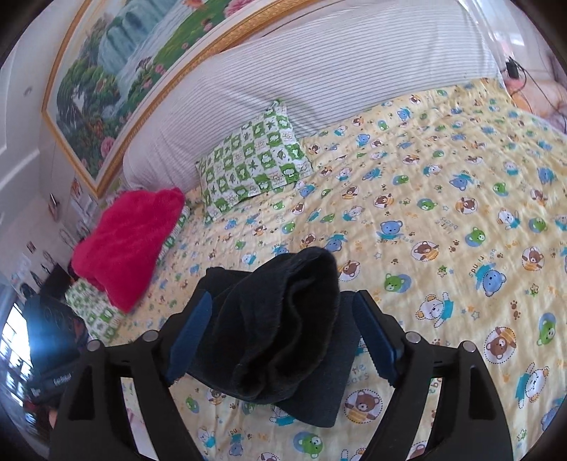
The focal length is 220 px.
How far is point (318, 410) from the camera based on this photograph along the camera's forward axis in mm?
129

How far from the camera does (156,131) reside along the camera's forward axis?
0.61 m

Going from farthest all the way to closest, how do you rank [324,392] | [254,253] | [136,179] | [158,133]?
[136,179], [158,133], [254,253], [324,392]

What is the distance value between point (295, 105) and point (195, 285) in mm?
515

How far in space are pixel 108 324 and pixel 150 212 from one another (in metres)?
0.39

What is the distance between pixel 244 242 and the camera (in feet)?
1.42

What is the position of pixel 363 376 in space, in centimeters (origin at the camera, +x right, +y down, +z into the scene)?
(6.9, 11.9, 14.4)

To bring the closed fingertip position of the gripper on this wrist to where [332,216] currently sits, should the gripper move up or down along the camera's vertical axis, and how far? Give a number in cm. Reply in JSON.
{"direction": "up", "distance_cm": 6.3}

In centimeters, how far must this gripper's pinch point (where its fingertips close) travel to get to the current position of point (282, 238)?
26.8

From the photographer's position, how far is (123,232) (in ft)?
1.82

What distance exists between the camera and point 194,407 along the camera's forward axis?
0.21 m

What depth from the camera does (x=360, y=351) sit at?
0.532ft

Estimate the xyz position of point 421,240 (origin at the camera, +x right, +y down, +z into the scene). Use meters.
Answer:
(0.156, 0.008, 0.206)

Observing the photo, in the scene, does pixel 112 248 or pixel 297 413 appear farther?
pixel 112 248

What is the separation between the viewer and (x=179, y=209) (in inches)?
27.66

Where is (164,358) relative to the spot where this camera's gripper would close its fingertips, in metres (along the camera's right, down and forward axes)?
(-0.043, 0.009, -0.068)

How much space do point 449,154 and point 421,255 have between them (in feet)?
0.68

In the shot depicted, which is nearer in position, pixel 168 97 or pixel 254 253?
pixel 254 253

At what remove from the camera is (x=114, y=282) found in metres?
0.45

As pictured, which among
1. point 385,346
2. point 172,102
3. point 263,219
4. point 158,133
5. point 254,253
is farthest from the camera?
point 158,133

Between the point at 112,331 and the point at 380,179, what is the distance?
774 mm

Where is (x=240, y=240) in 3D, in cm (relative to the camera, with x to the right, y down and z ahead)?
(-8.6, 1.5, 44.7)

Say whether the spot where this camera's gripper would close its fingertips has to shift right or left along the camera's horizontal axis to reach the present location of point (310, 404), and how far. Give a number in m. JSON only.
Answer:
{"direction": "right", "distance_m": 0.022}

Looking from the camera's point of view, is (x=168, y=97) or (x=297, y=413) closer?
(x=297, y=413)

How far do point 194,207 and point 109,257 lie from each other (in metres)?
0.38

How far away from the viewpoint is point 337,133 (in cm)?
48.2

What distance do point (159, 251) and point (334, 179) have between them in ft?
1.80
